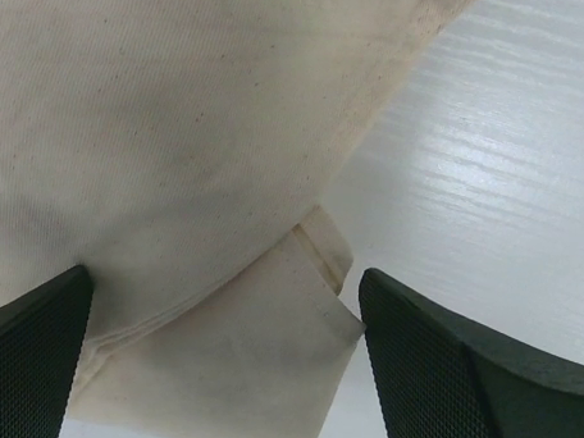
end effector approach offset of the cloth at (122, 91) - 3.1 cm
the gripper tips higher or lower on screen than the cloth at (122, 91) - lower
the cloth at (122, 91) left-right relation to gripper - left
